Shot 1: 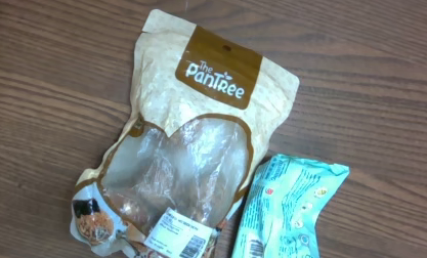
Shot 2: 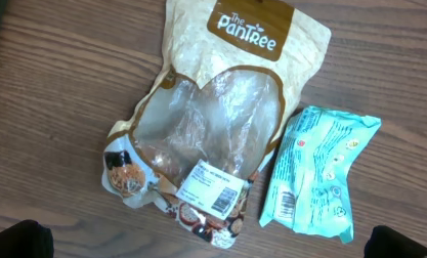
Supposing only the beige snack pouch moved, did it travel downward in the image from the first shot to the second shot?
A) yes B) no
B) no
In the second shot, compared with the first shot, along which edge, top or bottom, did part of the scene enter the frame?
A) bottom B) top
A) bottom
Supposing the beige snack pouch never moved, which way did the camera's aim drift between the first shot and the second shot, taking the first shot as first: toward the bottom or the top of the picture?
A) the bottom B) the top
A) the bottom
